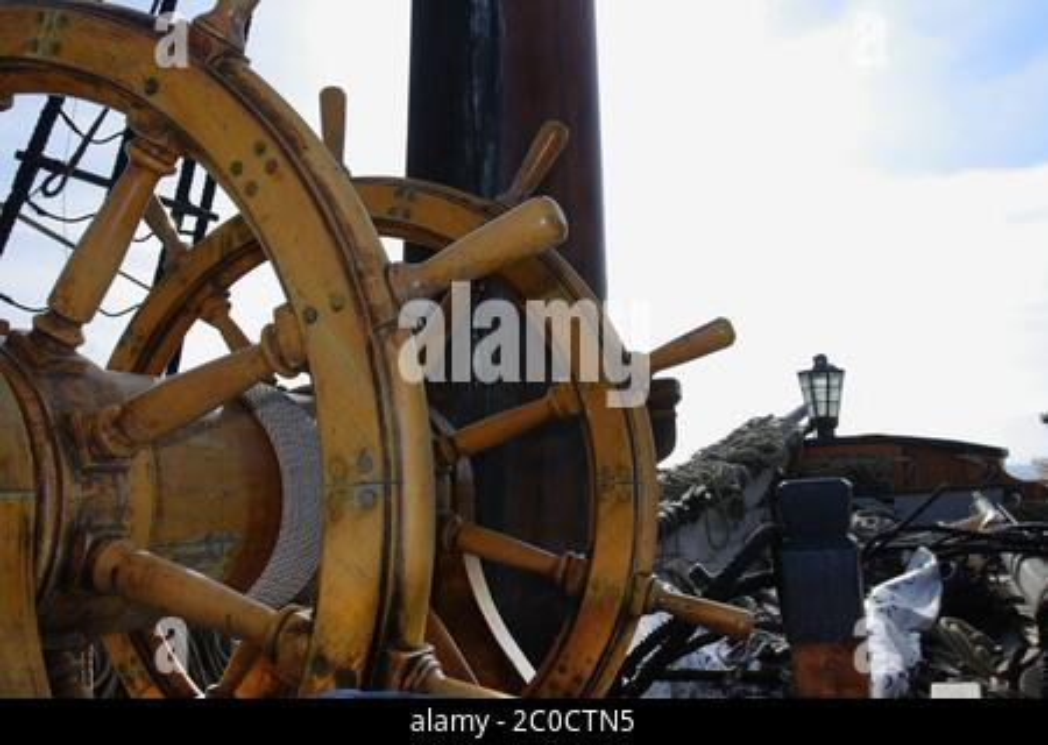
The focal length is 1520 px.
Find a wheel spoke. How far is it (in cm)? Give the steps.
Pixel: (196, 392)
Opposite edges: (89, 445), (301, 338)
Size in the image = √((301 − 89)² + (445 − 338)²) = 237 px
Actual size ≈ 34.9 cm
Depth = focal length × actual size ÷ size in the image = 1520 × 34.9 ÷ 237 = 223.8 cm
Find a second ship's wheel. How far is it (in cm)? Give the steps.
Pixel: (574, 408)
Opposite edges: (238, 222), (727, 632)
Size in the image = √((727 − 238)² + (632 − 222)²) = 638 px
Actual size ≈ 129.4 cm
Depth = focal length × actual size ÷ size in the image = 1520 × 129.4 ÷ 638 = 308.3 cm
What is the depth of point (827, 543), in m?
2.353
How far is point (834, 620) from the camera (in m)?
2.337
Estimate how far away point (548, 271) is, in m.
3.017
